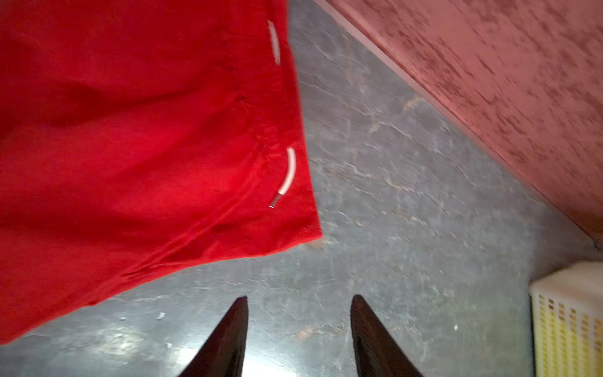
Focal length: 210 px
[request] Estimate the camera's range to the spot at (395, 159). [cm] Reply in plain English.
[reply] Approximately 30.4 cm.
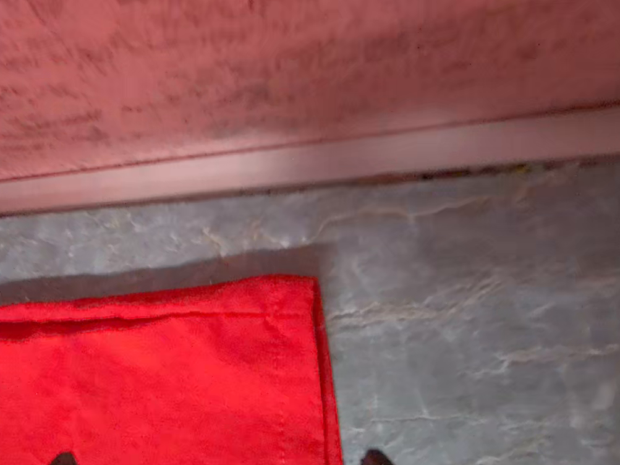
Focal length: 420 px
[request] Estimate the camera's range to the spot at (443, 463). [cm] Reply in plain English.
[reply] Approximately 17.9 cm.
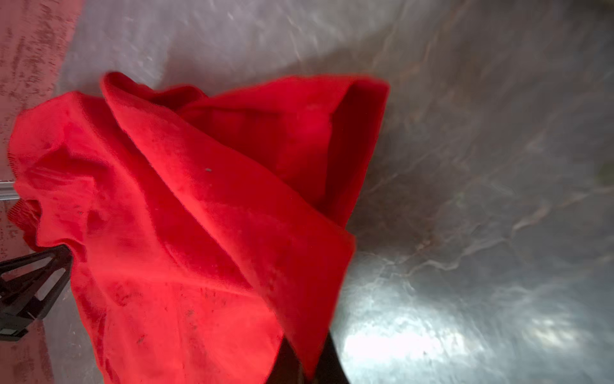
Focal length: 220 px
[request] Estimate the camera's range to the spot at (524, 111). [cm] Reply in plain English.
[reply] Approximately 8.1 cm.
